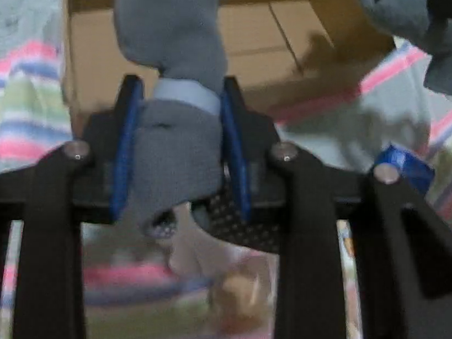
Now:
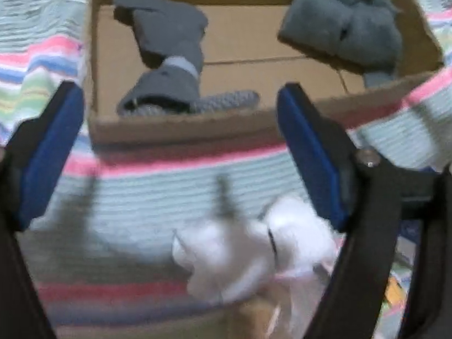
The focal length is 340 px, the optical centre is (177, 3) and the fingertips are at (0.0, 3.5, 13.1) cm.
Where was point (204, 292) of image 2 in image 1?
[186, 271]
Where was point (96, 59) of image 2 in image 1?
[73, 60]
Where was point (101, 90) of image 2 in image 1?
[80, 87]
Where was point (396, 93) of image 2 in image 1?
[351, 76]
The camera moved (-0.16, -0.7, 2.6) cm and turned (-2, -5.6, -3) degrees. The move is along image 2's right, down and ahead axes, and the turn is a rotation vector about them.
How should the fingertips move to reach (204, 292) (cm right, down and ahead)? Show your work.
Match in image 1: (186, 271)
Lens distortion: too large to triangulate
Depth ≈ 13.1 cm
Right of the camera ≈ 1.4 cm
Down from the camera ≈ 15.4 cm
Offset = (right, down, depth) − fingertips = (1.4, 15.4, 13.1) − (0.0, 3.5, 13.1) = (1.4, 11.9, 0.0) cm
Between the fingers? no
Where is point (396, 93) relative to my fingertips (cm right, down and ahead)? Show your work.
Match in image 1: (351, 76)
Lens distortion: too large to triangulate
Depth ≈ 20.5 cm
Right of the camera ≈ 16.0 cm
Down from the camera ≈ 6.6 cm
Offset = (right, down, depth) − fingertips = (16.0, 6.6, 20.5) − (0.0, 3.5, 13.1) = (16.0, 3.1, 7.4) cm
Between the fingers? no
